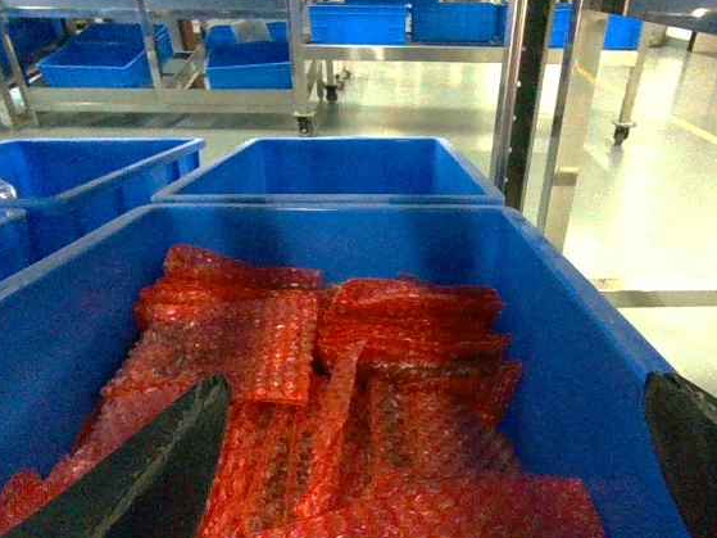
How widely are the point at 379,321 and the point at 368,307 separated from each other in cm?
1.4

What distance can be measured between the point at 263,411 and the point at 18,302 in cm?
15.4

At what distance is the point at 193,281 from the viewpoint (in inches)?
17.46

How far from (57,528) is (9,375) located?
0.906 ft

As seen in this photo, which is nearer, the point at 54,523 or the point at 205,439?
the point at 54,523

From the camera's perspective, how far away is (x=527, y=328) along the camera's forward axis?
1.196 feet

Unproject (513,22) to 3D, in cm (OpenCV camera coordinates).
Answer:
(20.7, -32.9, 68.1)

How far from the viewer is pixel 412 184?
948 millimetres

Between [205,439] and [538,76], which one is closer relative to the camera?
[205,439]

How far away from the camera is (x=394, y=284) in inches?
16.10

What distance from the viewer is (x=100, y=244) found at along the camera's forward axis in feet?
1.278

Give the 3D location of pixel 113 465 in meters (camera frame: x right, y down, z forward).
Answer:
(-0.035, 0.028, 0.074)

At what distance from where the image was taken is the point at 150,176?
2.378 ft

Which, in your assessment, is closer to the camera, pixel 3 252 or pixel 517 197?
pixel 3 252

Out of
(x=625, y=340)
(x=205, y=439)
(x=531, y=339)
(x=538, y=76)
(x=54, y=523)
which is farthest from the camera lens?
(x=538, y=76)

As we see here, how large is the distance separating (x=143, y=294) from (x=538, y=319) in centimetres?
31.1

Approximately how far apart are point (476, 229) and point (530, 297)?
0.135 metres

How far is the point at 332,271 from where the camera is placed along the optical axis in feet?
1.642

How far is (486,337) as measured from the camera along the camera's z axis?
1.314 feet

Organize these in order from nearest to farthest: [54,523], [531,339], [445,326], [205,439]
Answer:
1. [54,523]
2. [205,439]
3. [531,339]
4. [445,326]

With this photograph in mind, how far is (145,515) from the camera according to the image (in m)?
0.072

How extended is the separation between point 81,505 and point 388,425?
280 millimetres

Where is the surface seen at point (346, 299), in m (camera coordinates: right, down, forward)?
(-0.008, 0.024, 0.395)
